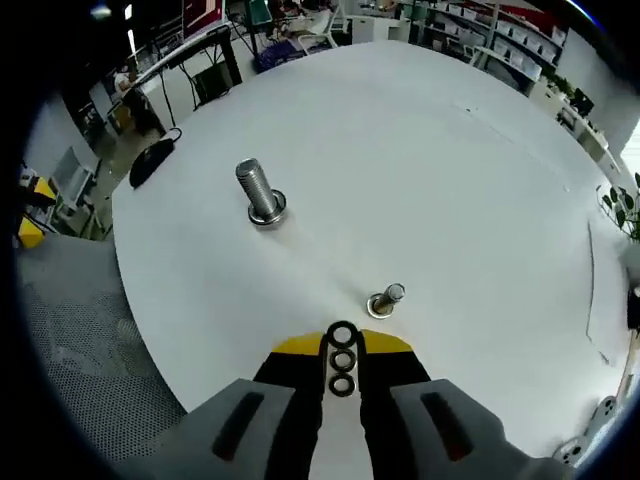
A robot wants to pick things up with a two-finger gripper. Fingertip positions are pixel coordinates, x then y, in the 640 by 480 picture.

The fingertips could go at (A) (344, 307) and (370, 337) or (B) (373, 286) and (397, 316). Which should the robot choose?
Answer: B

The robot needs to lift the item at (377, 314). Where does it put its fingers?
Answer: [[368, 282], [403, 319]]

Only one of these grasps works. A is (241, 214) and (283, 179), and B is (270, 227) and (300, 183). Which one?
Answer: A

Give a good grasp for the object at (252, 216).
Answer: [[230, 186], [294, 200]]

